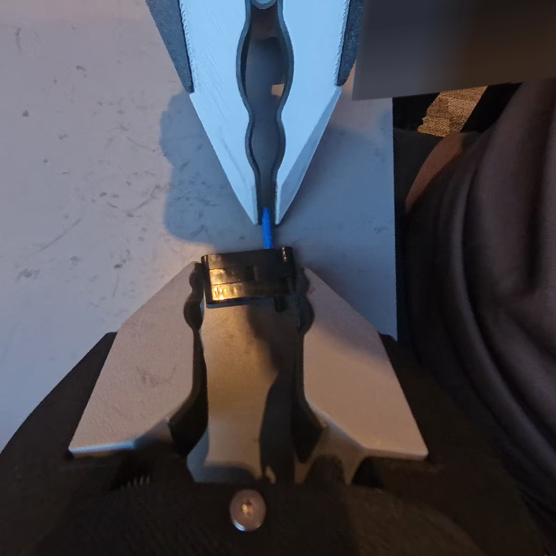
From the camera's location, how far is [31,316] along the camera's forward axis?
0.128 metres

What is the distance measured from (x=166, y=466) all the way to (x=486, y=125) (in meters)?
0.523

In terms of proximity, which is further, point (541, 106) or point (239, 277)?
point (541, 106)

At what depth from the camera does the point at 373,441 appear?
6.4 cm

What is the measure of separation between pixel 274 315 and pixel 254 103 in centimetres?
13.2

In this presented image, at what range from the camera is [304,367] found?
8.1cm

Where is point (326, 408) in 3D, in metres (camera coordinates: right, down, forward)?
(0.011, 0.031, 0.070)

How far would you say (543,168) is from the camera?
18.1cm

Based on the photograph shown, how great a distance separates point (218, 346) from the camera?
0.142 metres

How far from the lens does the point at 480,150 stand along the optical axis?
9.31 inches

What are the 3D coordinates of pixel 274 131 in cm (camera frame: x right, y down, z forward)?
(-0.4, -8.6, 18.8)

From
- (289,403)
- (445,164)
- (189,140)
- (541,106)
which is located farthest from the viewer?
(445,164)

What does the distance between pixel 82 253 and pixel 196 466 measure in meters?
0.114

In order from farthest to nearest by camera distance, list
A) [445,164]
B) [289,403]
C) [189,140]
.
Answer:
[445,164]
[189,140]
[289,403]

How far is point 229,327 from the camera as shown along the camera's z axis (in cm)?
14.5

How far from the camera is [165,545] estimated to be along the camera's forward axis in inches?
1.63

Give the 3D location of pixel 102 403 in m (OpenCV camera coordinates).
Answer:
(-0.042, 0.030, 0.066)

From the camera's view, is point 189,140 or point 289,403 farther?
point 189,140

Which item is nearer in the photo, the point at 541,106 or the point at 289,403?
the point at 289,403

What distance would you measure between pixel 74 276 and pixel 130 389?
0.316 ft

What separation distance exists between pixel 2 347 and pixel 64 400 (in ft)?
0.300

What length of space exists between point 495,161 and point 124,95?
232mm

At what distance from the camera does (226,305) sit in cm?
14.8
